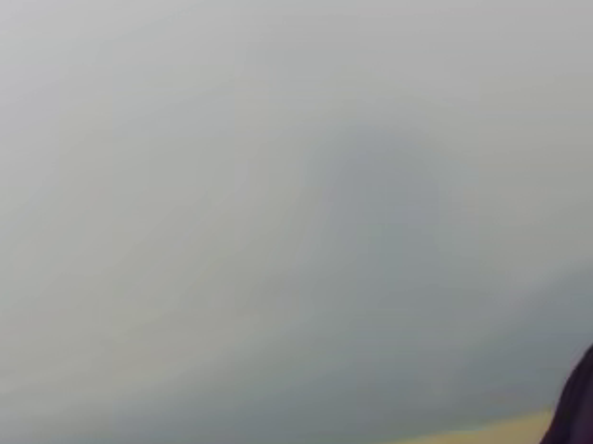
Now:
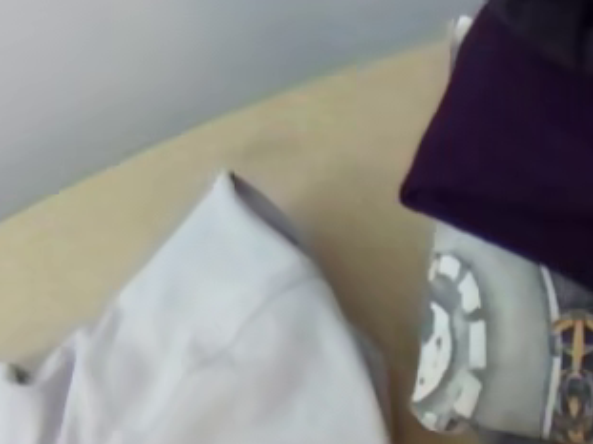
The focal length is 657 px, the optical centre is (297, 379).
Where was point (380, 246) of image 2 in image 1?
out of view
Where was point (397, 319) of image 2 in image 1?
out of view
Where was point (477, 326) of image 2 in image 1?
out of view
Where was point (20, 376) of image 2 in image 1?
out of view
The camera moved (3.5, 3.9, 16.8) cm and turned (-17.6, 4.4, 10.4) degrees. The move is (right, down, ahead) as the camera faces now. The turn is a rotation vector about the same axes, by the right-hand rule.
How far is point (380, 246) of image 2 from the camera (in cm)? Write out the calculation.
Match in image 1: out of view, so can't triangulate
Estimated depth ≈ 26.2 cm
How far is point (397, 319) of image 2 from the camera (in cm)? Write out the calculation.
Match in image 1: out of view, so can't triangulate
Estimated depth ≈ 24.4 cm
